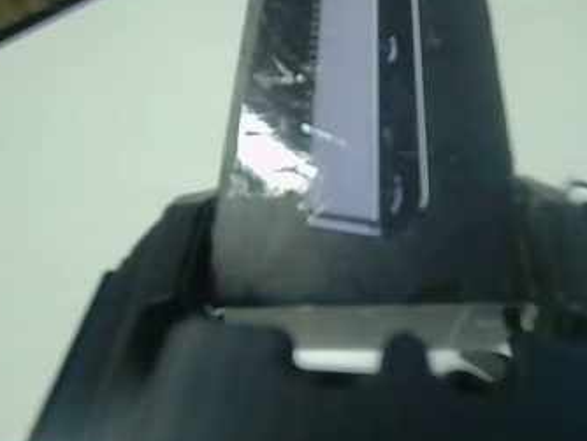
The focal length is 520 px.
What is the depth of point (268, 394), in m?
0.052
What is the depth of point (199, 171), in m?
0.332
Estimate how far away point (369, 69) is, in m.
0.105
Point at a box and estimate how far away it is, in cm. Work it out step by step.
Position in the image: (364, 195)
Opposite edges: (235, 106), (502, 99)
Apparent size = √((502 - 235)² + (106 - 99)²) = 267 px
Physical size ≈ 5.2 cm
Distance from the camera = focal length × physical size / apparent size = 520 × 5.2 / 267 = 10.1 cm
